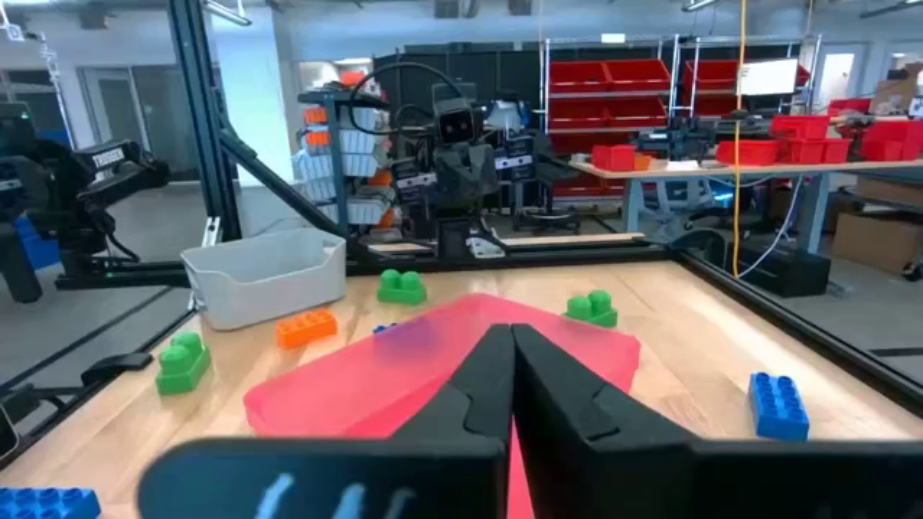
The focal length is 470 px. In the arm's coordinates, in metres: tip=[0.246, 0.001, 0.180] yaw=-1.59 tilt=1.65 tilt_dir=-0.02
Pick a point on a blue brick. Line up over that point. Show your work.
Blue brick: pixel (23, 498)
Where the gripper would land: below the picture
Error right in the picture ≈ -0.295 m
Error up in the picture ≈ 0.140 m
Picture right, in the arm's axes = (cos(yaw), sin(yaw)) = (cos(-1.59), sin(-1.59)) = (-0.019, -1.000)
Picture up, in the arm's axes = (-sin(yaw), cos(yaw)) = (1.000, -0.019)
Move = error right × picture right + error up × picture up = -0.295 × (-0.019, -1.000) + 0.140 × (1.000, -0.019) = (0.146, 0.292) m
Target = tip + move = (0.246, 0.001) + (0.146, 0.292) = (0.392, 0.293) m
Distance to move = √(0.146² + 0.292²) = 0.326 m
Lined up before the move (within 0.02 m)? 0.326 ≥ 0.02, so no
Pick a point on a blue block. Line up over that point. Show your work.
Blue block: pixel (780, 417)
Where the gripper would land: below the picture
Error right in the picture ≈ 0.220 m
Error up in the picture ≈ 0.201 m
Picture right, in the arm's axes = (cos(yaw), sin(yaw)) = (cos(-1.59), sin(-1.59)) = (-0.019, -1.000)
Picture up, in the arm's axes = (-sin(yaw), cos(yaw)) = (1.000, -0.019)
Move = error right × picture right + error up × picture up = 0.220 × (-0.019, -1.000) + 0.201 × (1.000, -0.019) = (0.197, -0.224) m
Target = tip + move = (0.246, 0.001) + (0.197, -0.224) = (0.443, -0.223) m
Distance to move = √(0.197² + (-0.224)²) = 0.298 m
Lined up before the move (within 0.02 m)? 0.298 ≥ 0.02, so no
